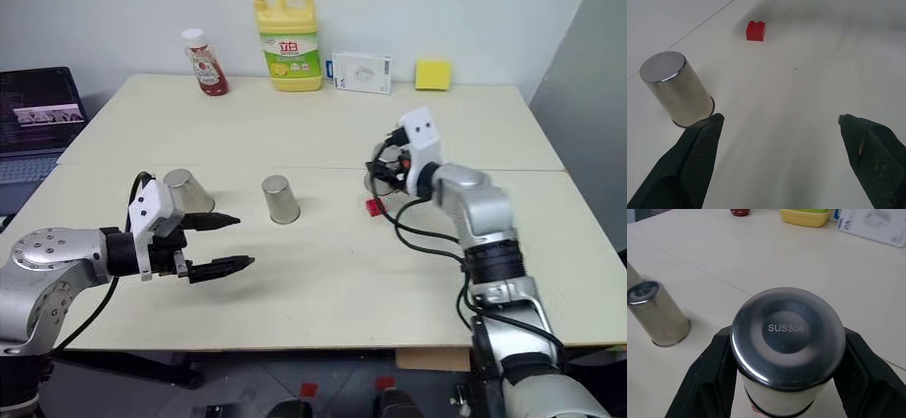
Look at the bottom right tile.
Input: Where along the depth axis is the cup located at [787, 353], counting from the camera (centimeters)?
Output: Somewhere near 6.4 cm.
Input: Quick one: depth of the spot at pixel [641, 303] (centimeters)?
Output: About 18.5 cm.
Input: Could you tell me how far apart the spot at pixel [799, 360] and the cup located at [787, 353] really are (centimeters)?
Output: It's about 0.5 cm.
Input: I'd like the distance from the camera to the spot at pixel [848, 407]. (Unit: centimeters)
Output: Somewhere near 7.0 cm.
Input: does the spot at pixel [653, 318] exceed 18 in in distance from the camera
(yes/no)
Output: no
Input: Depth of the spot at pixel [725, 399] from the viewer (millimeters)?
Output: It's roughly 66 mm from the lens.
